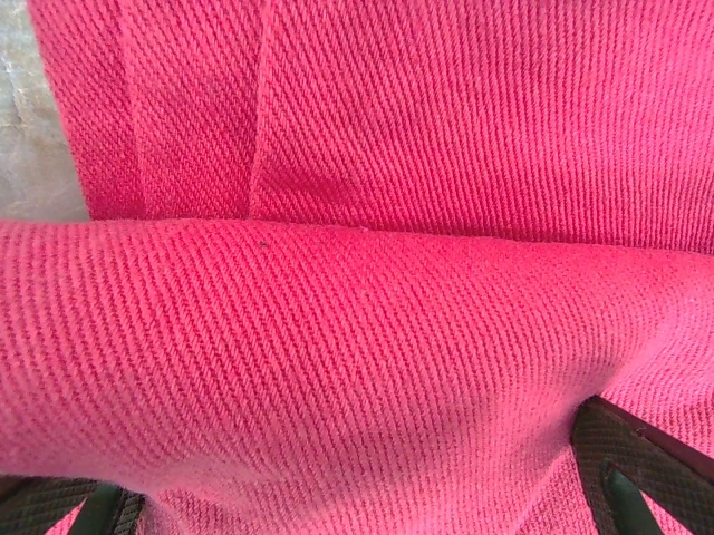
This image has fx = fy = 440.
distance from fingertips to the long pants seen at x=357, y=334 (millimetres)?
Approx. 35 mm
